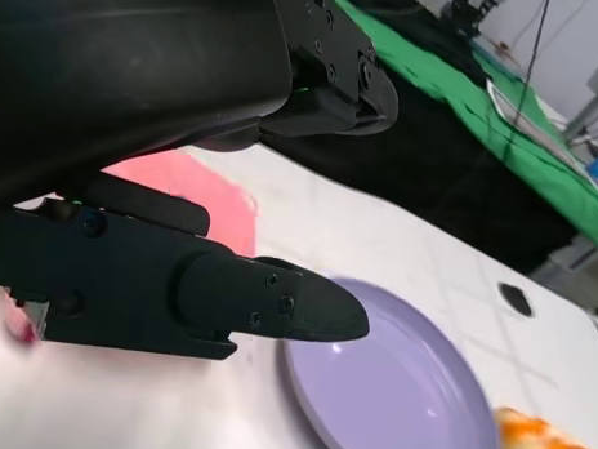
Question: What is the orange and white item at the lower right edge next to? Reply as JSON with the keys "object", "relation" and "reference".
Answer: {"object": "orange and white item", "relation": "next to", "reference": "light purple plate"}

Question: Between the point at [250, 338] and the plate seen at [397, 407], what's the distance in cm?
Answer: 13.5 centimeters

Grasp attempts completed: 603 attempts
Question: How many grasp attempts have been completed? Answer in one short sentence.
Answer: 603 grasp attempts have been completed.

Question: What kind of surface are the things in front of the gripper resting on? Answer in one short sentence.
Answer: They are resting on a white tabletop-like surface.

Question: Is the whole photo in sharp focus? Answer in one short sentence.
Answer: No, the gripper is fairly sharp but much of the scene beyond it is blurry.

